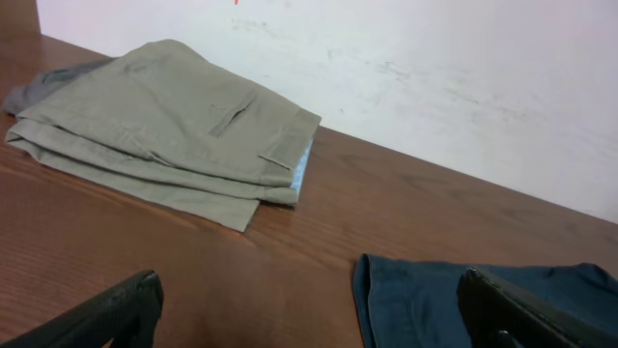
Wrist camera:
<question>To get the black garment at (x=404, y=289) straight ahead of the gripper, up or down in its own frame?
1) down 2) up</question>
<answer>1</answer>
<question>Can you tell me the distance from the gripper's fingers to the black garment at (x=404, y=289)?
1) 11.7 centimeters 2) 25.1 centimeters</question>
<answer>2</answer>
